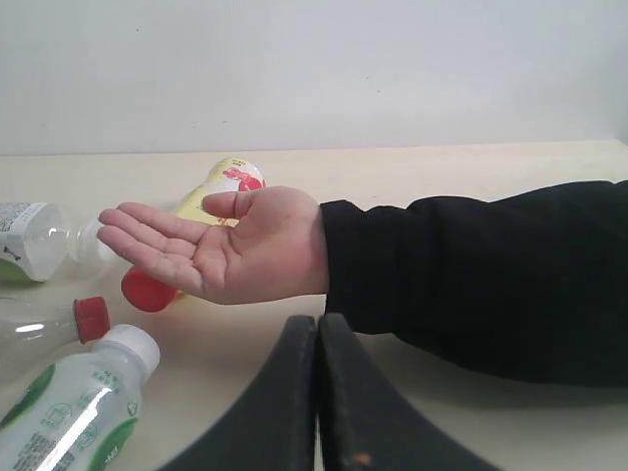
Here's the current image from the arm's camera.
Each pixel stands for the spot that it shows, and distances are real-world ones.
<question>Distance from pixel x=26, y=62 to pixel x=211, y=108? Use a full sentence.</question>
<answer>Taking depth into account, pixel x=211, y=108 and pixel x=26, y=62 are 23.0 centimetres apart.</answer>
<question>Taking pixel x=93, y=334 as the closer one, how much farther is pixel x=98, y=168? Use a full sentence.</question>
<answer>The extra depth of pixel x=98, y=168 over pixel x=93, y=334 is 28.8 centimetres.</answer>
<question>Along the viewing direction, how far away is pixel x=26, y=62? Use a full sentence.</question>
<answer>The picture puts pixel x=26, y=62 at a depth of 61.1 centimetres.</answer>
